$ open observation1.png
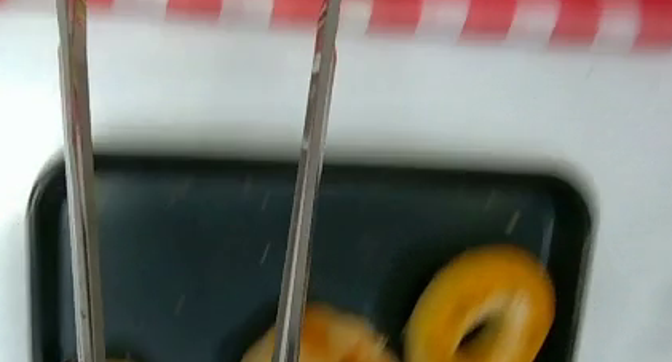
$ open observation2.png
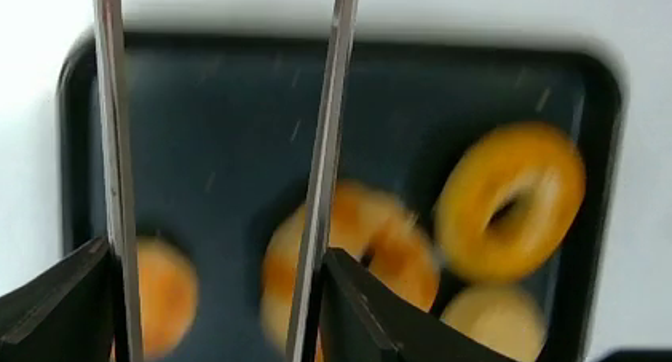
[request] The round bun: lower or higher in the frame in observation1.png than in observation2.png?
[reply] Lower.
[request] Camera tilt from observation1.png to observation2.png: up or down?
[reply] Down.
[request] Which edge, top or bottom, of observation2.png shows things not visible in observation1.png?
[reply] Bottom.
